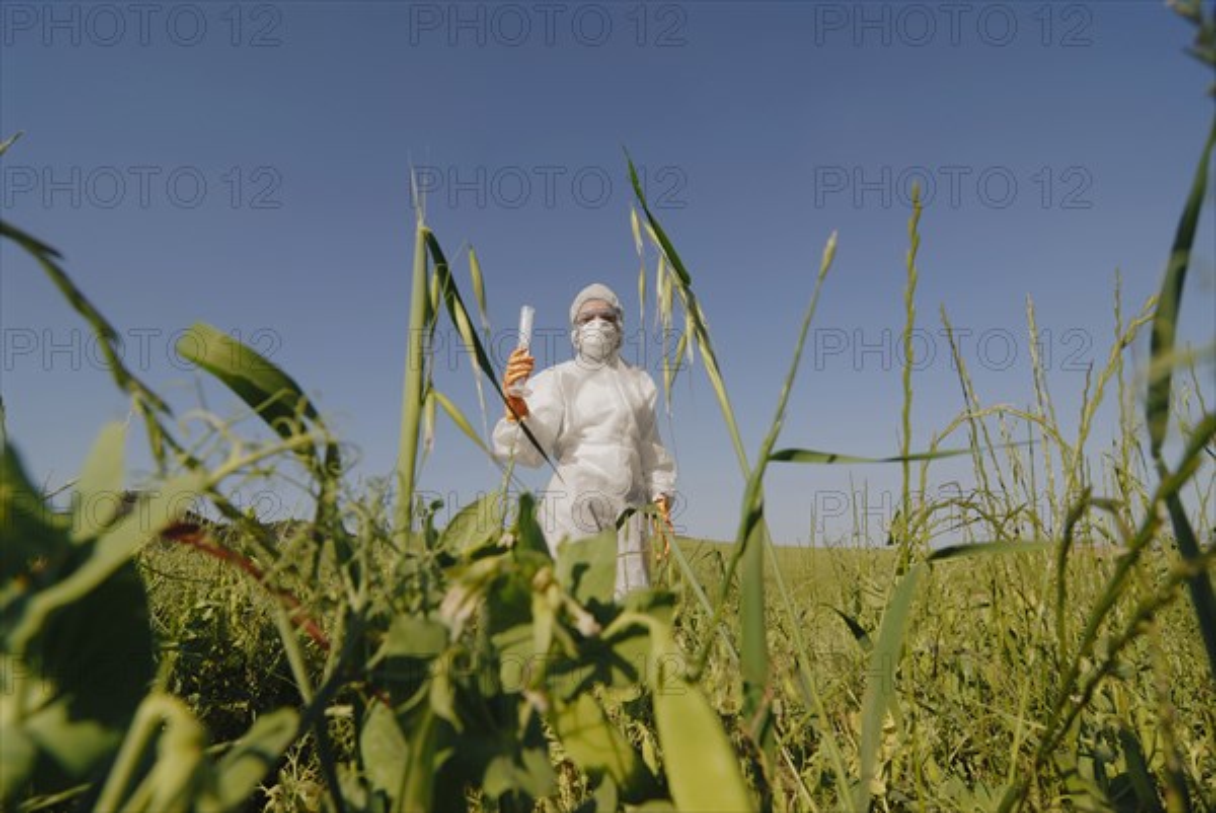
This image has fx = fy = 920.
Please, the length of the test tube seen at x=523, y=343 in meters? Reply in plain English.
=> The span of the test tube seen at x=523, y=343 along its longest direction is 0.32 meters.
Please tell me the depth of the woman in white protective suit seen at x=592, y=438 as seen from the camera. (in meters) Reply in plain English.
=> The camera sees the woman in white protective suit seen at x=592, y=438 at a depth of 3.48 meters.
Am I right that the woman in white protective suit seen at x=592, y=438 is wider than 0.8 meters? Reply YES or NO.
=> NO
